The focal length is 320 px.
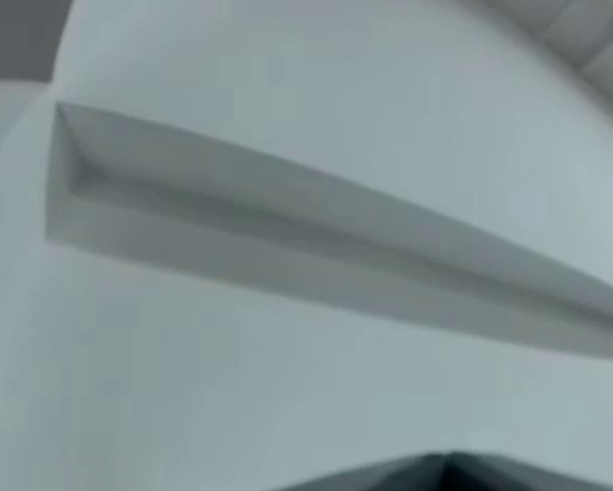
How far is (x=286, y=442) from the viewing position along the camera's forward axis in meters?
0.453

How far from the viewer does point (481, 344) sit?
1.912ft

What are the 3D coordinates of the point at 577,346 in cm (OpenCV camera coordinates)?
(70.6, 26.4, 62.4)

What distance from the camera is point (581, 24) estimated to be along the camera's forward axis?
3.875 ft

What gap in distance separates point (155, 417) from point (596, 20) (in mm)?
2346

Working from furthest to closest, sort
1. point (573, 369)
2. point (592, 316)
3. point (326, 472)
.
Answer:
point (592, 316)
point (573, 369)
point (326, 472)

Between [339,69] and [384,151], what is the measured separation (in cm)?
22.4

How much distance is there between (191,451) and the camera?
43.2 centimetres

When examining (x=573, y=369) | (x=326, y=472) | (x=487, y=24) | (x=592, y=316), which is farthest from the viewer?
(x=487, y=24)

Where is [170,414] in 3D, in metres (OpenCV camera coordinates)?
(-0.211, 0.231, 0.453)

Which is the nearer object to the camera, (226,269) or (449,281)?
(226,269)

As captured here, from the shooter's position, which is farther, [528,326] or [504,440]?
[528,326]

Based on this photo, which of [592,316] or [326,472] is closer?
[326,472]

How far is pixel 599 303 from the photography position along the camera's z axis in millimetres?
634

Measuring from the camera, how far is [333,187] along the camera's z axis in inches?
20.93

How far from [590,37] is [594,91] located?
33.6 centimetres

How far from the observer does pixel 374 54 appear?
0.710m

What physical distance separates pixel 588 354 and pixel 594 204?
0.460 meters

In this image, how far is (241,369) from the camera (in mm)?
499

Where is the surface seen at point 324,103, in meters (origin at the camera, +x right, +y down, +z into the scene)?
(0.021, -0.250, 0.578)

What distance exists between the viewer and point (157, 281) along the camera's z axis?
1.792 feet

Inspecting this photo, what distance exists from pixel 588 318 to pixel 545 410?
1.230ft

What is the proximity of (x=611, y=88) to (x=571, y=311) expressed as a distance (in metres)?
1.805
